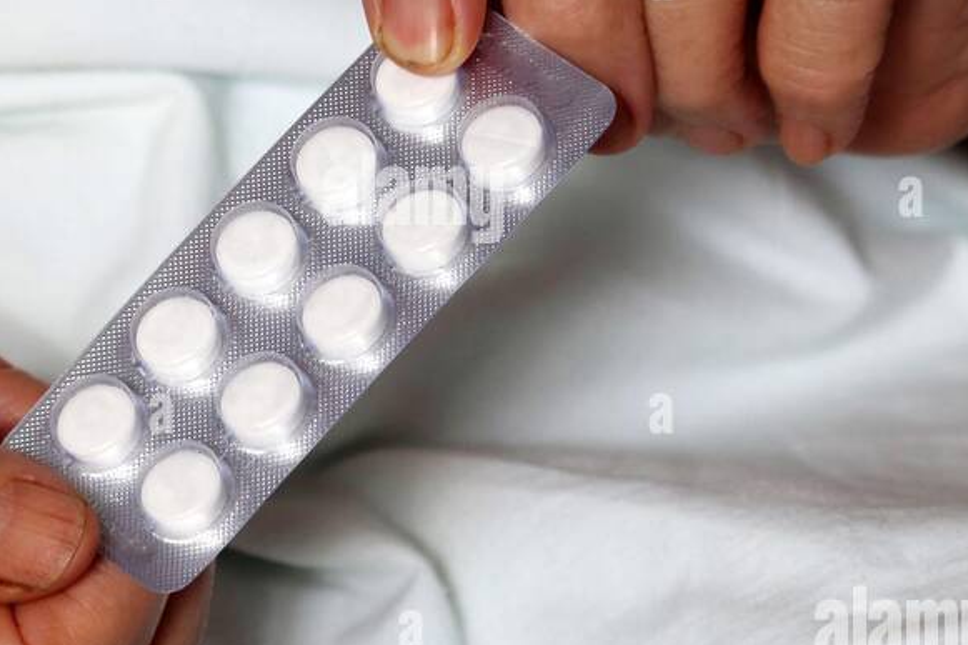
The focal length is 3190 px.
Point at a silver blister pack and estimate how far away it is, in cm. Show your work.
Location: (305, 292)
Endpoints: (94, 504), (552, 54)
Size in the image = sqrt((552 - 94)**2 + (504 - 54)**2) = 642 px
Actual size ~ 8.5 cm
Depth = focal length * actual size / size in the image = 3190 * 8.5 / 642 = 42.2 cm
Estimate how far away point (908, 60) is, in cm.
44.7
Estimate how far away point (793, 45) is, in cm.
41.0
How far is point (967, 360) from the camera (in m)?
0.501
